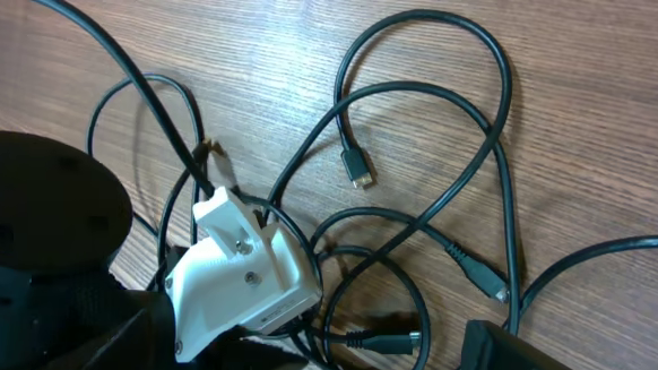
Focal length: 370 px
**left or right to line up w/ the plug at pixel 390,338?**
right

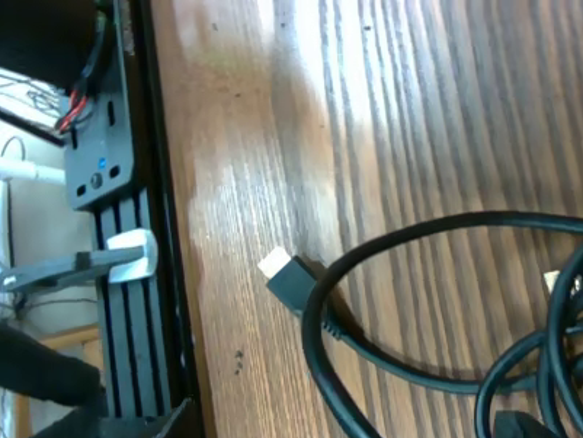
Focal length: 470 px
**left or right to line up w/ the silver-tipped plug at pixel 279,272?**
left

